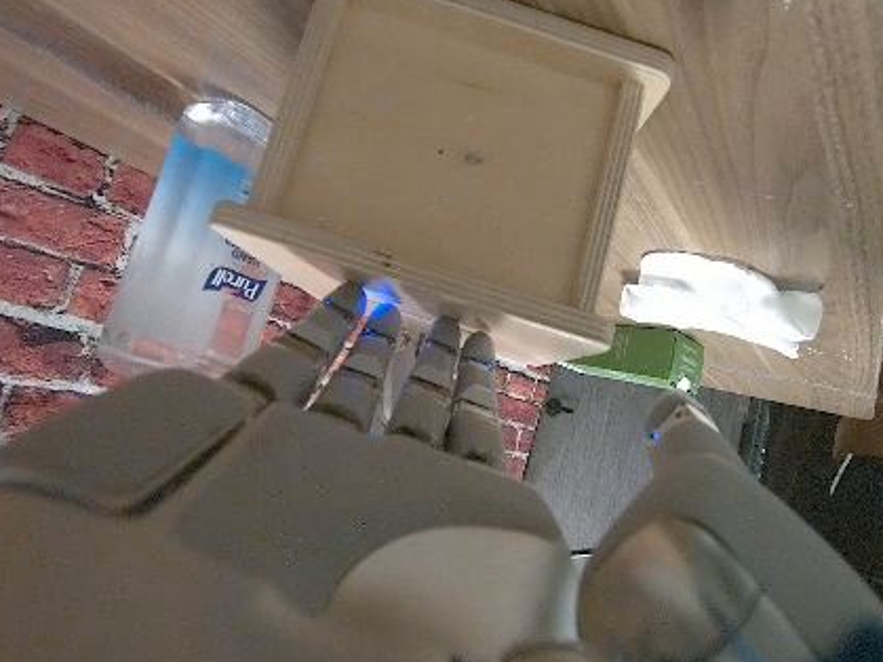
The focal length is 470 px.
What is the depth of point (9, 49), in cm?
35.3
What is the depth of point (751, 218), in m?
0.27
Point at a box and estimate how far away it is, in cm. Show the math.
Position in the image: (462, 138)
Endpoints: (284, 105), (614, 215)
Apparent size = sqrt((614 - 284)^2 + (215 - 105)^2) = 348 px
Physical size: about 11.1 cm
Depth = focal length * physical size / apparent size = 470 * 11.1 / 348 = 15.0 cm
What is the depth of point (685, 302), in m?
0.40
